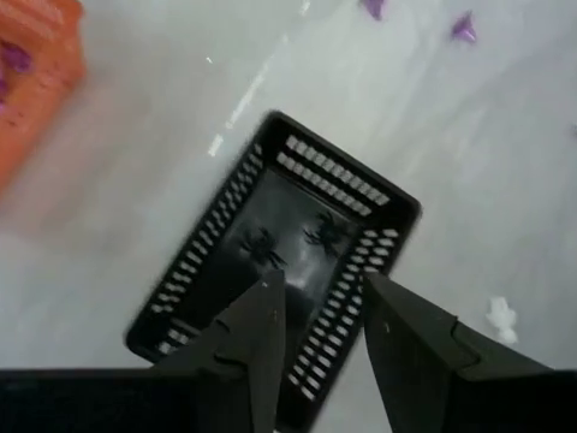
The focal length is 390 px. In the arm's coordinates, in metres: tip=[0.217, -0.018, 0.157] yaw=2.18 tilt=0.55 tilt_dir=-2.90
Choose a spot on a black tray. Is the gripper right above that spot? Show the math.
Black tray: pixel (275, 260)
Spot straight below the gripper: (253, 286)
Gap right in the image ≈ 0.015 m
Gap up in the image ≈ 0.018 m
Image right, in the arm's axes = (cos(yaw), sin(yaw)) = (cos(2.18), sin(2.18)) = (-0.572, 0.820)
Image up, in the arm's axes = (-sin(yaw), cos(yaw)) = (-0.820, -0.572)
Move = gap right · image right + gap up · image up = 0.015 · (-0.572, 0.820) + 0.018 · (-0.820, -0.572) = (-0.023, 0.002) m
Goal = tip + move = (0.217, -0.018) + (-0.023, 0.002) = (0.194, -0.016) m
Length of the move = √((-0.023)² + 0.002²) = 0.023 m
Lined up (within 0.02 m)? 0.023 ≥ 0.02, so no
